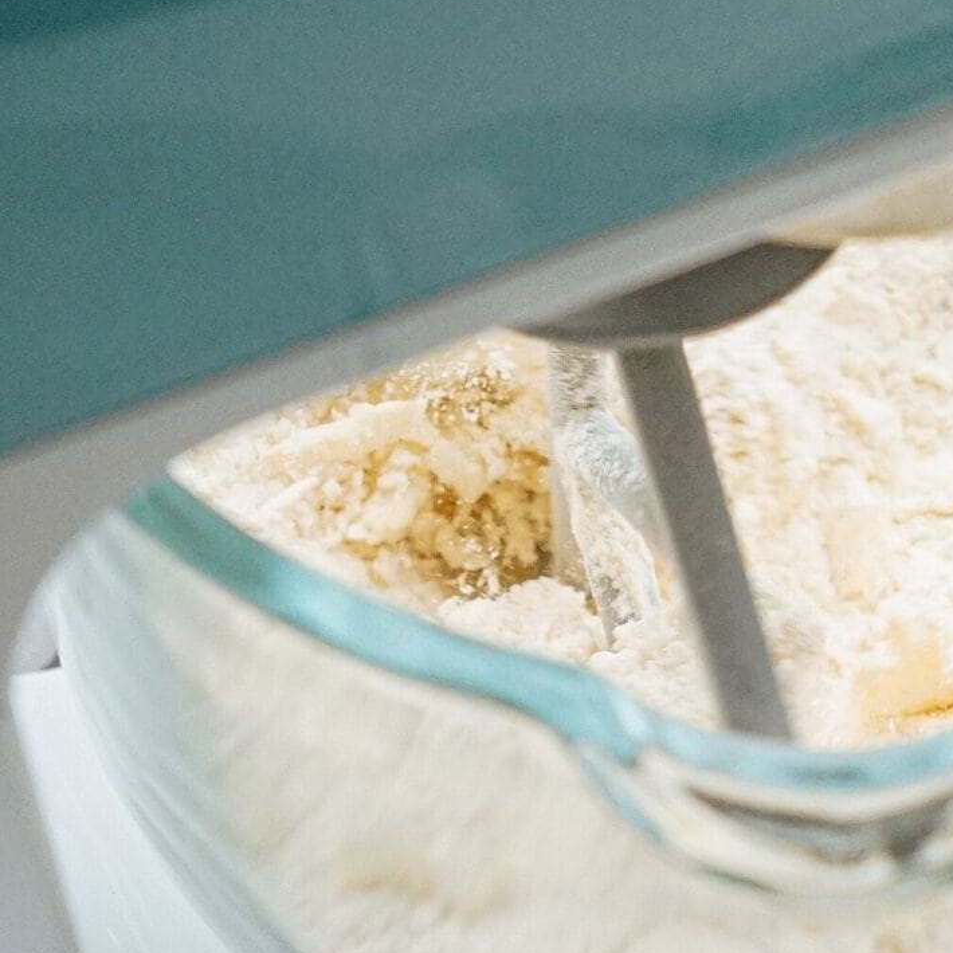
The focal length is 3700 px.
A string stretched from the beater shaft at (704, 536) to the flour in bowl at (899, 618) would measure 3 in.
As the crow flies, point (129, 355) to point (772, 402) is 8 in.
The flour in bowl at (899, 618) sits 22 in from the camera.
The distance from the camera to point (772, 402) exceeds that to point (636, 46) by 8 in.
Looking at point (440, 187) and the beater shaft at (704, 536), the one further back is the beater shaft at (704, 536).
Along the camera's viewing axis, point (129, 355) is 14 in out.
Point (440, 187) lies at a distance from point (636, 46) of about 1 in.
